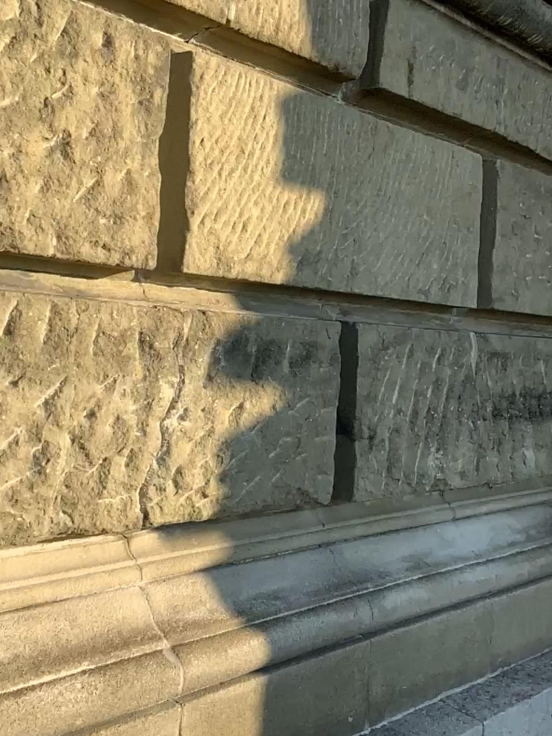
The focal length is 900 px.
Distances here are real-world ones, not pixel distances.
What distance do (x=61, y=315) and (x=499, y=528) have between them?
1.67 m

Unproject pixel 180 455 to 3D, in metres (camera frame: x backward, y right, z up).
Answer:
(-1.80, -0.19, -0.17)

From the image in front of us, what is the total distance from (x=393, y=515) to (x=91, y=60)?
1.42 m

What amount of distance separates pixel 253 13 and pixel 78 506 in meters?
1.06

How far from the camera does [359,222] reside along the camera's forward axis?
2.17 m

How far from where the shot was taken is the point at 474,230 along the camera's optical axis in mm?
2562

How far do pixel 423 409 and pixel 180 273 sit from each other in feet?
2.86

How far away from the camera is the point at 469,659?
8.24ft

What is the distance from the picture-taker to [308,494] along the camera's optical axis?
6.93 ft

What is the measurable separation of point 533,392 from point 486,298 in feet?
1.25

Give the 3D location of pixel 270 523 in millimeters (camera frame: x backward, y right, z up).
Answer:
(-2112, -14, -362)

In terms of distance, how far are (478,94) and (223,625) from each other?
1578 millimetres

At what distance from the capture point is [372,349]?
226 centimetres

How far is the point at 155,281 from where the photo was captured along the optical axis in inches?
71.0

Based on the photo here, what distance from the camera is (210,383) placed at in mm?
1850

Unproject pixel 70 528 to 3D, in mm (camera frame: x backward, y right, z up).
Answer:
(-1647, -372, -289)

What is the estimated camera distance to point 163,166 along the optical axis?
71.2 inches

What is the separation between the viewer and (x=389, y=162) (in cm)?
225
